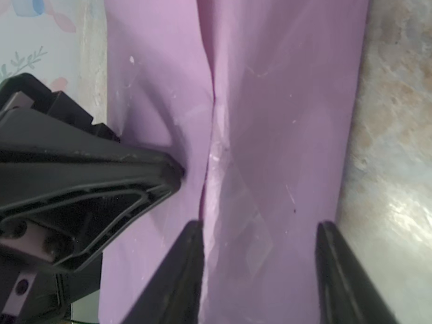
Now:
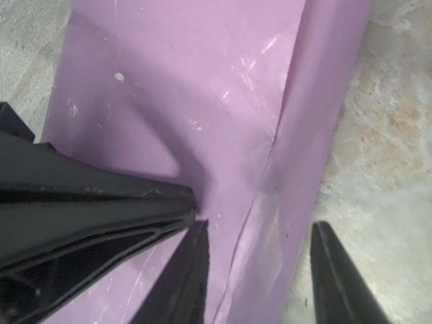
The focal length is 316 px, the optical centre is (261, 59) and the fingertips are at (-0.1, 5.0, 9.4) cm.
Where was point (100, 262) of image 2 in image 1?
[111, 219]
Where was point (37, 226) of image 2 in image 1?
[38, 181]
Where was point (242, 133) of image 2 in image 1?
[192, 94]
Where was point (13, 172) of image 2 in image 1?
[30, 138]
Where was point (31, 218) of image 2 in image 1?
[34, 173]
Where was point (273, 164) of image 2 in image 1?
[218, 125]
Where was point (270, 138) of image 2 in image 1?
[210, 94]
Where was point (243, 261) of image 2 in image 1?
[211, 228]
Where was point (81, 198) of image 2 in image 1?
[74, 160]
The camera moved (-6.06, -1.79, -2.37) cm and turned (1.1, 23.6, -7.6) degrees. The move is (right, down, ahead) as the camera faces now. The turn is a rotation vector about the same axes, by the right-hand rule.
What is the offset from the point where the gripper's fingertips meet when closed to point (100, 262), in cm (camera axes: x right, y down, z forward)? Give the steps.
In image 1: (111, 219)
Lens distortion: small
Corrected for the turn = (111, 219) rotated by (-1.1, -23.6, 7.6) degrees = (-140, 252)
Parallax in x = -140 − 100 = -240 px
Pixels from centre = -140 − 261 = -401 px
Depth = (focal length × move right − pixels from centre × move ahead) ÷ parallax = (316 × (-6.06) − (-401) × (-2.37)) ÷ (-240) = (-1914.96 − 950.37) ÷ (-240) = -2865.33 ÷ (-240) = 11.9 cm
Right of the camera ≈ -6.1 cm
Down from the camera ≈ 7.2 cm
Offset = (right, down, depth) − fingertips = (-6.1, 7.2, 11.9) − (-0.1, 5.0, 9.4) = (-6.0, 2.2, 2.5) cm
Between the fingers? no
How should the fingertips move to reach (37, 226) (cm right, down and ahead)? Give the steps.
In image 1: (38, 181)
Lens distortion: small
Corrected for the turn = (38, 181) rotated by (-1.1, -23.6, 7.6) degrees = (-296, 203)
Parallax in x = -296 − 37 = -333 px
Pixels from centre = -296 − 261 = -557 px
Depth = (focal length × move right − pixels from centre × move ahead) ÷ parallax = (316 × (-6.06) − (-557) × (-2.37)) ÷ (-333) = (-1914.96 − 1320.09) ÷ (-333) = -3235.05 ÷ (-333) = 9.7 cm
Right of the camera ≈ -6.9 cm
Down from the camera ≈ 4.8 cm
Offset = (right, down, depth) − fingertips = (-6.9, 4.8, 9.7) − (-0.1, 5.0, 9.4) = (-6.8, -0.2, 0.3) cm
Between the fingers? no
